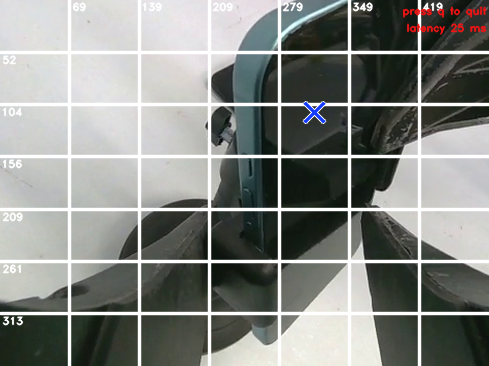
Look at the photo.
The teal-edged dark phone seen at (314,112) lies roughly 4.5 cm from the fingertips.
